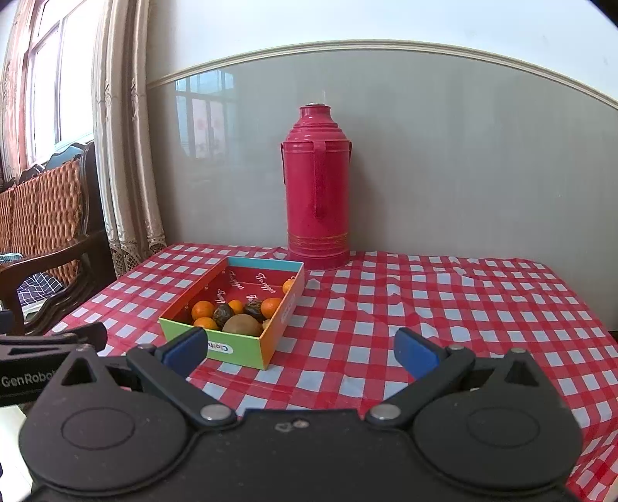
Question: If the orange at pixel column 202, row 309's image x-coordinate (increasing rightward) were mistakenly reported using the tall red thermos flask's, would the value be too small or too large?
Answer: Too large.

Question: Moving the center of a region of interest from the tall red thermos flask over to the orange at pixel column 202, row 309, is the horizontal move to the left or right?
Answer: Left.

